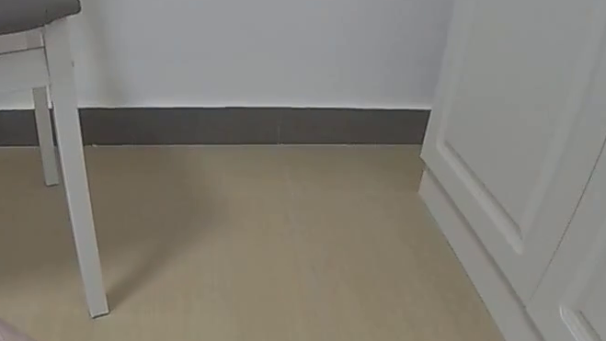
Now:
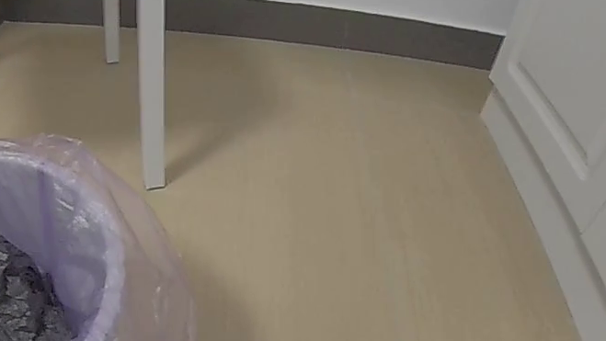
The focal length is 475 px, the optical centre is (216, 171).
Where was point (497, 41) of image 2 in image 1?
[425, 118]
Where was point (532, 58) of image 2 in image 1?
[458, 136]
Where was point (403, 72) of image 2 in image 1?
[337, 160]
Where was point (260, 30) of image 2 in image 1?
[195, 136]
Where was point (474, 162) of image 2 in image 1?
[415, 242]
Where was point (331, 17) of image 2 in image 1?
[262, 116]
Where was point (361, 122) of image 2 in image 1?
[300, 219]
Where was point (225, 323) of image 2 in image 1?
out of view
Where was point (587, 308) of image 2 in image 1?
out of view
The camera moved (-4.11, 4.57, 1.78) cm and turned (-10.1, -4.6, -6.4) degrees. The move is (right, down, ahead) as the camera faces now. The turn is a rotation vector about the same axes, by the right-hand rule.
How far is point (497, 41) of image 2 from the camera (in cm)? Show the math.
Match in image 1: (425, 118)
Lens distortion: too large to triangulate
Estimated depth ≈ 96.9 cm
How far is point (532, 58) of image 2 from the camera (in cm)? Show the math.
Match in image 1: (458, 136)
Lens distortion: too large to triangulate
Estimated depth ≈ 66.7 cm
